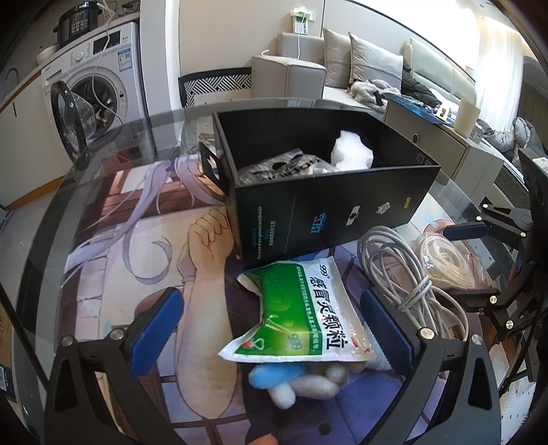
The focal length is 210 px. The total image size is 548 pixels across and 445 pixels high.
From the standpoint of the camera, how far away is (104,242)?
0.152m

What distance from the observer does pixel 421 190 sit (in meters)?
0.152

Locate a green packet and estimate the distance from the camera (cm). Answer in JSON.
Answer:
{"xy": [301, 315], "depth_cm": 9.6}

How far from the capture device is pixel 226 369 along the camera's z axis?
102 millimetres

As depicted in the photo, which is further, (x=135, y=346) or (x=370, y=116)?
(x=370, y=116)

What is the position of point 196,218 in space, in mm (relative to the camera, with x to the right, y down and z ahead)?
(-68, -8, 179)

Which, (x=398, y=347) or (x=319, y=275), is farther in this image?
(x=319, y=275)

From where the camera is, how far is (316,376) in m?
0.077

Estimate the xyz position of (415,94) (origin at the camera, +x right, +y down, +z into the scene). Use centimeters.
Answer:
(110.4, -102.5, 109.7)

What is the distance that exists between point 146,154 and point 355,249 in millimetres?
303

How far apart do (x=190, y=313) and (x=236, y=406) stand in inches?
2.66

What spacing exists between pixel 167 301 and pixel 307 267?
3.45 inches

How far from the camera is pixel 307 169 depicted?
0.143 meters

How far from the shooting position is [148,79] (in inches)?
27.12

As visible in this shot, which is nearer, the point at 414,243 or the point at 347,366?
the point at 347,366

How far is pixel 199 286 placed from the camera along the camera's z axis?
13.7 cm

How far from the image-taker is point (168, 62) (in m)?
0.706

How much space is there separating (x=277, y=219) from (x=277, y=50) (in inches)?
63.38
